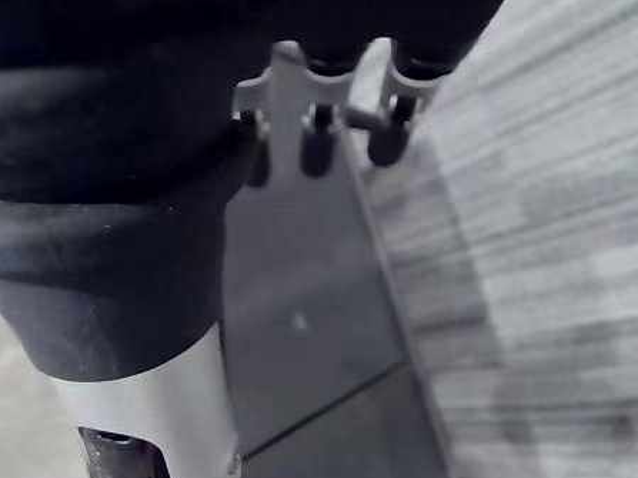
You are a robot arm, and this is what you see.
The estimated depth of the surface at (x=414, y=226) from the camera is 75.5 cm.
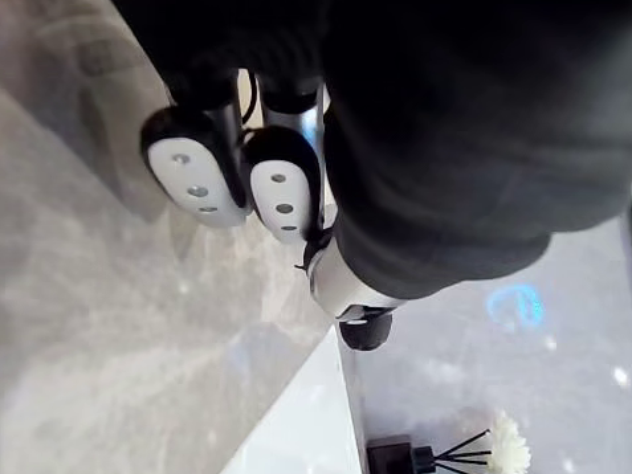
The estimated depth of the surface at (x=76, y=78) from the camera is 9.8 cm.
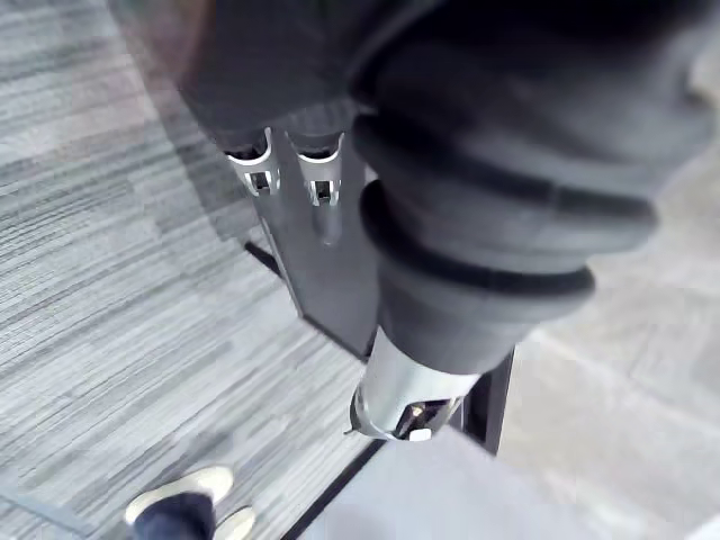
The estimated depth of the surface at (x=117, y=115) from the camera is 52.5 cm.
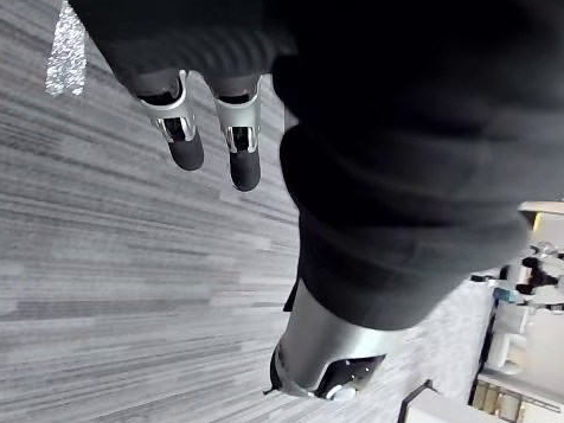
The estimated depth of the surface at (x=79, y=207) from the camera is 68.6 cm.
